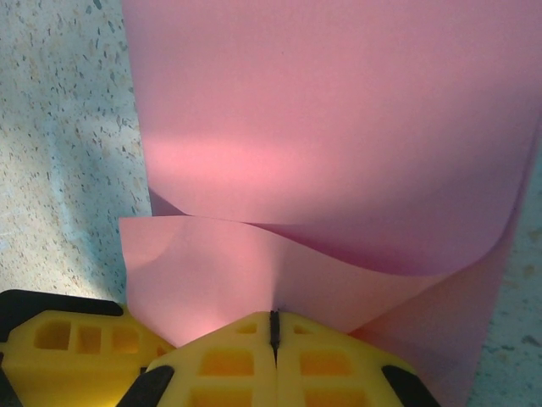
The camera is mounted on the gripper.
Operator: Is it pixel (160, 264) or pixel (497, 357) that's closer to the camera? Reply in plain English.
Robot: Pixel (497, 357), I think.
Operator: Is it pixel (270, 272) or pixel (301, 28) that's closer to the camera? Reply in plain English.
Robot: Pixel (301, 28), I think.
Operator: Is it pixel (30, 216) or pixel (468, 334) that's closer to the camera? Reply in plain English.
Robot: Pixel (468, 334), I think.
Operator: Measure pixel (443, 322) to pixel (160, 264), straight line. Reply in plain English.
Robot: Roughly 9.3cm in a straight line.
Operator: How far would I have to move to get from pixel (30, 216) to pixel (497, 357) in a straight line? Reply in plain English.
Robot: Looks like 23.2cm.
